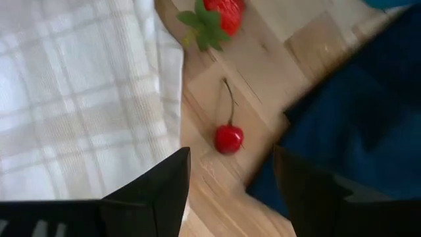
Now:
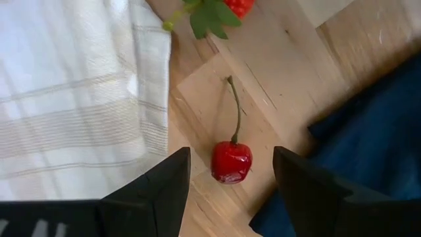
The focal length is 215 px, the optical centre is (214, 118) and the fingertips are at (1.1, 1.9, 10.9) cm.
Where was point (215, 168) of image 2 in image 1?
[217, 143]
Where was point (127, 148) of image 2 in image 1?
[154, 131]
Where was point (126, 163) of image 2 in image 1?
[153, 142]
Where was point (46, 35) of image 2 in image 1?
[101, 49]
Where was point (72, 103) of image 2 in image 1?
[116, 97]
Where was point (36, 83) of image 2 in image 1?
[90, 84]
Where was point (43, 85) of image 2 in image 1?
[95, 85]
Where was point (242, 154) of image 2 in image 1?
[237, 133]
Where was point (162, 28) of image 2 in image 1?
[177, 45]
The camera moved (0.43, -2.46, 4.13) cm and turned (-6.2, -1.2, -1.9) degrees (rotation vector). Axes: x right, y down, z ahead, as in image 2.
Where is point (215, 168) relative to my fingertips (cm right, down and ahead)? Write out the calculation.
Same point in image 1: (217, 143)
Lens distortion: small
With the camera's turn undone = (217, 143) rotated by (6.2, 1.2, 1.9) degrees = (221, 120)
Shift in y = 120 − 168 = -48 px
Pixels from centre = 120 − 118 = 2 px
Depth = (focal length × move down − pixels from centre × move ahead) / shift = (215 × (-2.46) − 2 × 4.13) / (-48) = (-528.9 − 8.26) / (-48) = -537.16 / (-48) = 11.2 cm
Right of the camera = (x − centre x) × depth / focal length = (215 − 214) × 11.2 / 215 = 0.1 cm
Down from the camera = (y − centre y) × depth / focal length = (168 − 118) × 11.2 / 215 = 2.6 cm
From the fingertips = (right, down, depth) − fingertips = (0.1, 2.6, 11.2) − (1.1, 1.9, 10.9) = (-1.0, 0.7, 0.3) cm
Between the fingers? yes
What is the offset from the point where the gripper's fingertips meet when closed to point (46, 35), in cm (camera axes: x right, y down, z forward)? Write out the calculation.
Same point in image 1: (101, 49)
Lens distortion: small
With the camera's turn undone = (101, 49) rotated by (6.2, 1.2, 1.9) degrees = (105, 19)
Shift in x = 105 − 46 = 59 px
Pixels from centre = 105 − 214 = -109 px
Depth = (focal length × move right − pixels from centre × move ahead) / shift = (215 × 0.43 − (-109) × 4.13) / 59 = (92.45 − (-450.17)) / 59 = 542.62 / 59 = 9.2 cm
Right of the camera = (x − centre x) × depth / focal length = (46 − 214) × 9.2 / 215 = -7.2 cm
Down from the camera = (y − centre y) × depth / focal length = (35 − 118) × 9.2 / 215 = -3.6 cm
From the fingertips = (right, down, depth) − fingertips = (-7.2, -3.6, 9.2) − (1.1, 1.9, 10.9) = (-8.3, -5.5, -1.7) cm
Between the fingers? no
